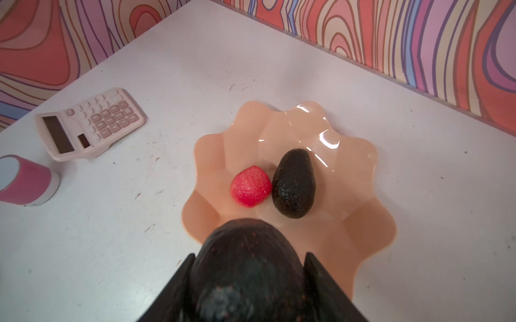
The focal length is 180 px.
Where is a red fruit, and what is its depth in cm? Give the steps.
Position in the image: (251, 186)
Edge pixels: (234, 199), (267, 175)
Span in pixels = sqrt((267 - 234)**2 + (199 - 175)**2) = 41 px
Physical span ~ 5.4 cm
Depth = focal length * physical span / span in pixels = 180 * 5.4 / 41 = 23.7 cm
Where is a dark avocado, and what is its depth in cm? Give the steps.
Position in the image: (293, 180)
Edge pixels: (292, 217), (295, 148)
Span in pixels = sqrt((295 - 292)**2 + (217 - 148)**2) = 69 px
Physical span ~ 8.9 cm
Depth = focal length * physical span / span in pixels = 180 * 8.9 / 69 = 23.2 cm
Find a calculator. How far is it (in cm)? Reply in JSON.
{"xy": [78, 132], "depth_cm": 32.3}
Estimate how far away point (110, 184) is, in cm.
30.7
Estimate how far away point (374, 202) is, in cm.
22.1
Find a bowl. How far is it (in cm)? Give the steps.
Position in the image: (346, 228)
Edge pixels: (194, 149), (394, 222)
Span in pixels = sqrt((394 - 194)**2 + (222 - 149)**2) = 213 px
Physical span ~ 25.5 cm
Depth = focal length * physical span / span in pixels = 180 * 25.5 / 213 = 21.5 cm
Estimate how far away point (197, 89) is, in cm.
38.9
